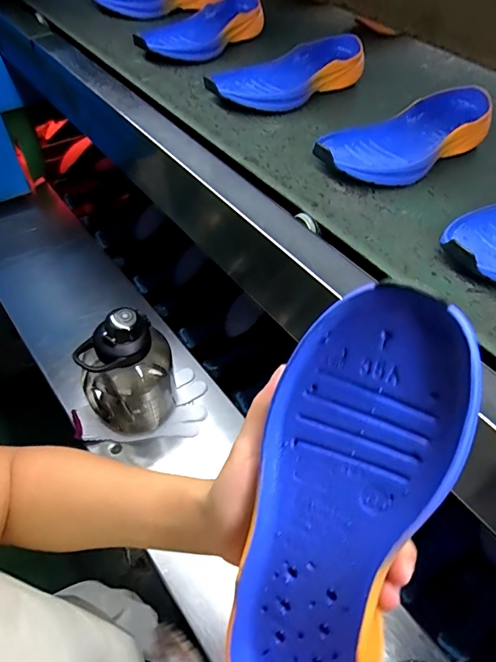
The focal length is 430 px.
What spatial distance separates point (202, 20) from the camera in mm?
695

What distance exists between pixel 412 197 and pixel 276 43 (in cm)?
49.8

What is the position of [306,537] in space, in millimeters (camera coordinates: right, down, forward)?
(31, 111, 229)

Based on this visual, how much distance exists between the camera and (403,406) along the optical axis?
7.94 inches

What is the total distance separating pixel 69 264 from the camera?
39.31 inches

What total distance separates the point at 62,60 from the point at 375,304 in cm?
66.0

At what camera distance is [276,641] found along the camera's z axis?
239 mm

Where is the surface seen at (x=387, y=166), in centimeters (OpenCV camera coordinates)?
(14.8, -17.5, 45.4)

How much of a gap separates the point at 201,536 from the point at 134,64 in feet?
2.15

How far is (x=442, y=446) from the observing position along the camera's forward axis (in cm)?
19.2

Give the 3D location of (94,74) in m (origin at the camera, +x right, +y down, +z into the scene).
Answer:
(-0.209, -0.349, 0.580)

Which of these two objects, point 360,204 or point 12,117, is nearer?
point 360,204

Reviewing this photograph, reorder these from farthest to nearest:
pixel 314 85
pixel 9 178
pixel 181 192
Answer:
1. pixel 181 192
2. pixel 9 178
3. pixel 314 85

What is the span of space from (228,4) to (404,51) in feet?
1.00

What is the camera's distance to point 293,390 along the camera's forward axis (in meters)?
0.22

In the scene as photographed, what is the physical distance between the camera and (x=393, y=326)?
0.639 ft

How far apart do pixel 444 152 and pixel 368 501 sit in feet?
1.38

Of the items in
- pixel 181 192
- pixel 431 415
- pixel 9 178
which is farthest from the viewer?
pixel 181 192

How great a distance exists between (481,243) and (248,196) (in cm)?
22.6

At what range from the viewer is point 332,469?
0.22 metres

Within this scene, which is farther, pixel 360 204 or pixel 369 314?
pixel 360 204

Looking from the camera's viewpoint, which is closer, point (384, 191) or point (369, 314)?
point (369, 314)

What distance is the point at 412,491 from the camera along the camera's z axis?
0.20 metres
